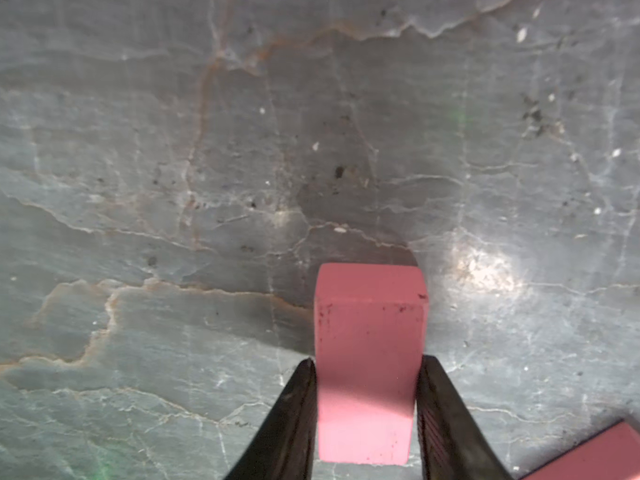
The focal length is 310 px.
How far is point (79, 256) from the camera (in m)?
0.092
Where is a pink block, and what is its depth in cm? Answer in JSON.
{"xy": [369, 299], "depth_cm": 7.7}
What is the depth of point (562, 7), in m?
0.067
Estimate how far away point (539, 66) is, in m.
0.071
